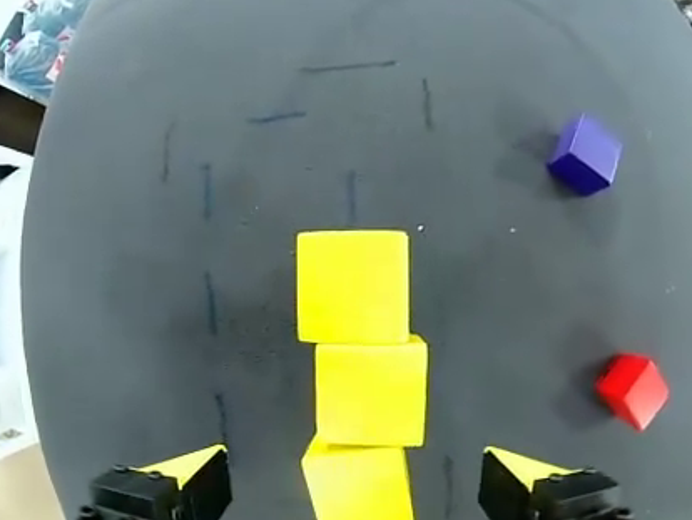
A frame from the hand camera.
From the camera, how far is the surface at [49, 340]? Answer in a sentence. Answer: The depth is 203 mm.
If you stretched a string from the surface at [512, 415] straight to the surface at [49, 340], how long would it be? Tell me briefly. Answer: Just about 336 mm.
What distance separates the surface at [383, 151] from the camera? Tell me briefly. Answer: 189 mm.
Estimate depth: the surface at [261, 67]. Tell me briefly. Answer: 205 mm.
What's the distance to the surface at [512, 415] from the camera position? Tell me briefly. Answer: Approximately 164 mm.
